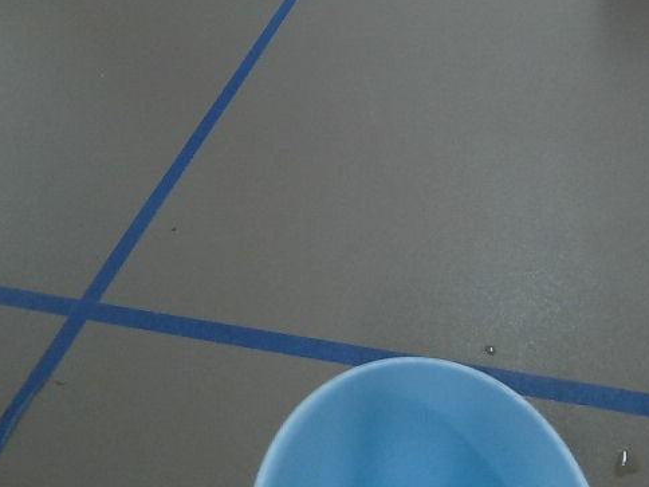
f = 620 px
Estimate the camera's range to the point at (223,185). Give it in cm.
About 35.0 cm.
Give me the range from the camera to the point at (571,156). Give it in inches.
Its depth is about 12.9 in.
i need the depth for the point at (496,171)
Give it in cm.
Its depth is about 32.8 cm.
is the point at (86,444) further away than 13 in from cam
No.
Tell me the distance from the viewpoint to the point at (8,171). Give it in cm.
That's 38.6 cm.
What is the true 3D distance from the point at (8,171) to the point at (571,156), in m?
0.329 m
